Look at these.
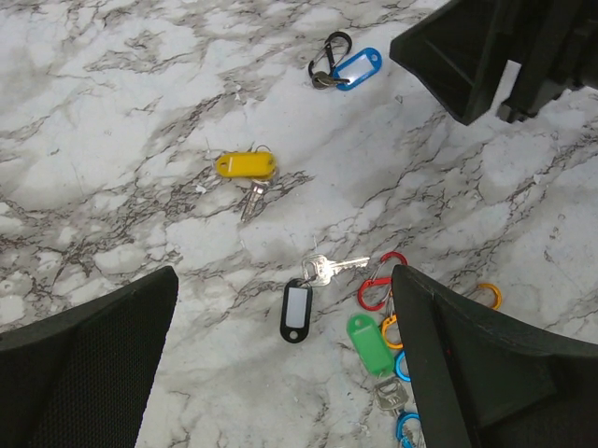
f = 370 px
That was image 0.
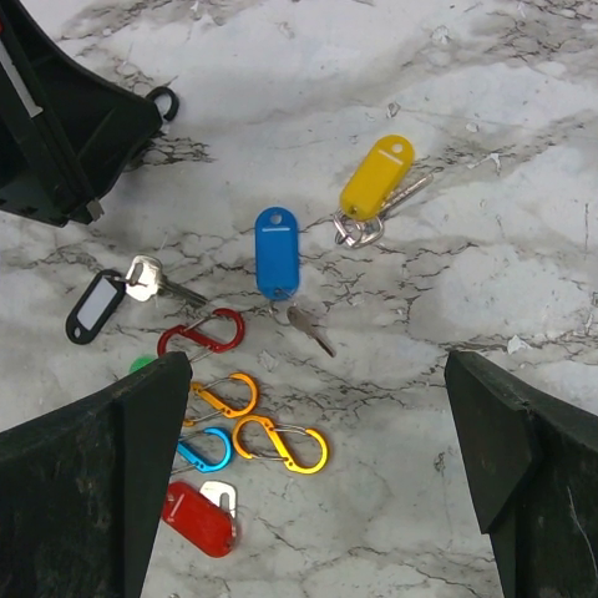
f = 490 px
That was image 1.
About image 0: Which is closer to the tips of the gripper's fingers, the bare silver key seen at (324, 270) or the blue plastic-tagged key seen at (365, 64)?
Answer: The bare silver key.
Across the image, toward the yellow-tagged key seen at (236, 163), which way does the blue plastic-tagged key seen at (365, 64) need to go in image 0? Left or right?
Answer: Left.
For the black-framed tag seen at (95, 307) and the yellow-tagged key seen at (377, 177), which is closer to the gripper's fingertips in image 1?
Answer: The yellow-tagged key.
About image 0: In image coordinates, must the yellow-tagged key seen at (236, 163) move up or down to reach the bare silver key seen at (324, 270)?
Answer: Down.
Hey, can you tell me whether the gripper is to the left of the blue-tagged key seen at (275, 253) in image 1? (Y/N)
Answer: N.
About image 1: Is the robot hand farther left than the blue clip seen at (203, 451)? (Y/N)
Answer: N.
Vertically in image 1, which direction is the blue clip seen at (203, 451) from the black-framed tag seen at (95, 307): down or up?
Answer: Down.
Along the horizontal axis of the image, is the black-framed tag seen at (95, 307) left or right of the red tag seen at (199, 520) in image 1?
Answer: Left.
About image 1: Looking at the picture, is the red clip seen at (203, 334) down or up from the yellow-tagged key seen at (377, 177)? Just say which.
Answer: Down.
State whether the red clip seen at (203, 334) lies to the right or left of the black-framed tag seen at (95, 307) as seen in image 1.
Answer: Right.
